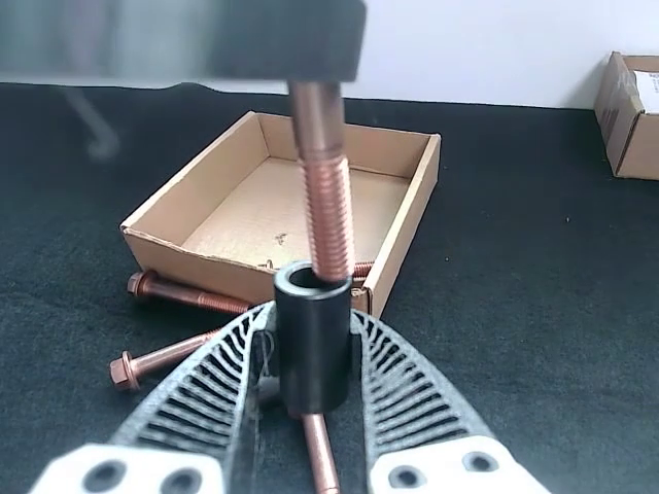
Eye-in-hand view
camera-nearest of the point at 158,461 and the matt black sleeve seen at 311,329: point at 158,461
depth offset the point at 112,191 relative to the point at 392,296 (m): 0.14
the point at 464,103 depth estimate (m): 0.50
depth to the point at 613,313 (m): 0.27
Euclidean the point at 20,227–the matt black sleeve seen at 311,329 (m): 0.39
sensor-to-point at 20,227 distance (m): 0.40
estimated depth of the point at 208,167 (m): 0.36
